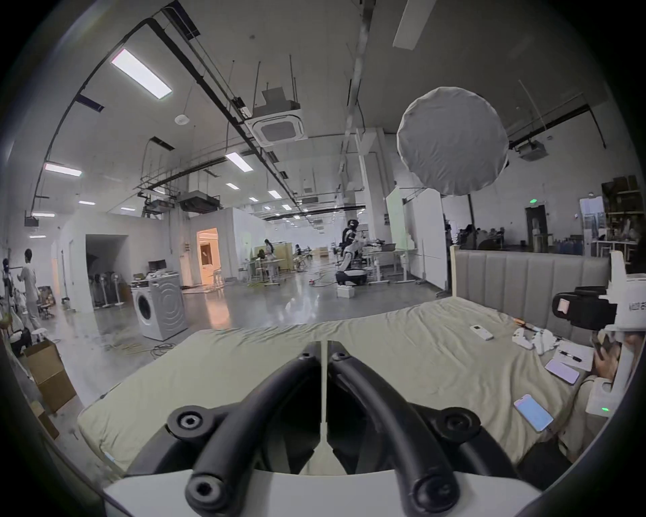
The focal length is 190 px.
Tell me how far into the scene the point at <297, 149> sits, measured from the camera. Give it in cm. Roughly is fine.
The point at <297, 149> sits about 675 centimeters away.
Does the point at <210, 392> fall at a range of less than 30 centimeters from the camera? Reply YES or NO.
NO
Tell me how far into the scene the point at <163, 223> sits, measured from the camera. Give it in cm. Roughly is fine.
Around 587 centimeters.
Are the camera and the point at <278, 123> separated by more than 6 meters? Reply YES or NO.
NO
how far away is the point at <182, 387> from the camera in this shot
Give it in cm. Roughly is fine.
The camera is 52 centimeters from the point at <182, 387>.
